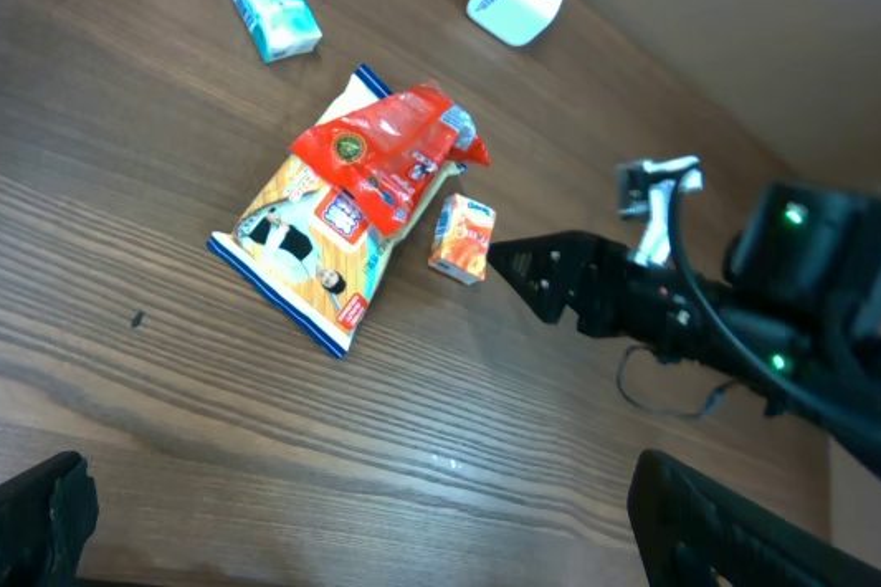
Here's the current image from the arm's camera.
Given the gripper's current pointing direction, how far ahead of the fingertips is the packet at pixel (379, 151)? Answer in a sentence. Counting only the direction the gripper points, the packet at pixel (379, 151) is ahead of the jaw tips by 369 mm.
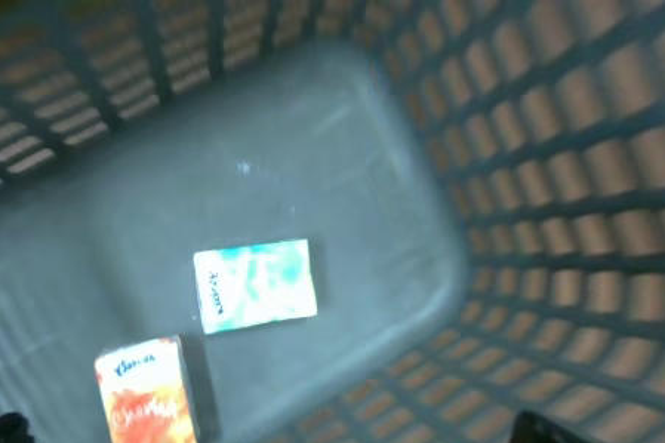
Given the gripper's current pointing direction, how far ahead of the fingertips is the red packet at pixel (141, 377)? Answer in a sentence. Counting only the direction the gripper points, the red packet at pixel (141, 377) is ahead of the jaw tips by 171 mm.
